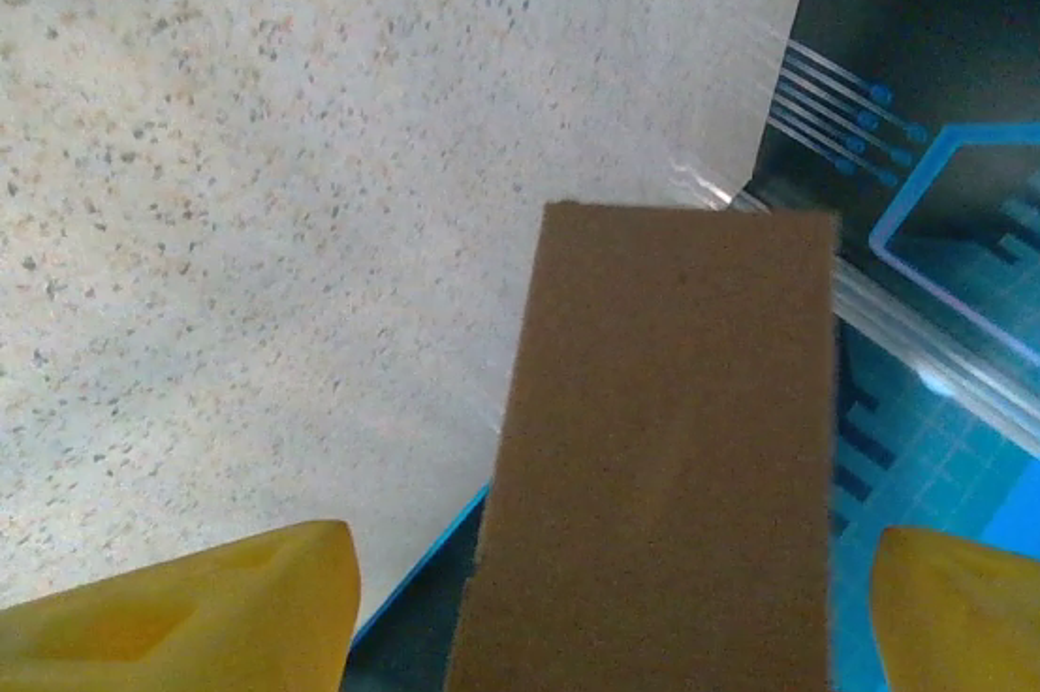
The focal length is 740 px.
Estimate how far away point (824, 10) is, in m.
0.54
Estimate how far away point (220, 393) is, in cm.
27.7
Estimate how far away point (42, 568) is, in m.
0.26
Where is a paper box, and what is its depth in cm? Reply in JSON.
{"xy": [661, 484], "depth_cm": 8.7}
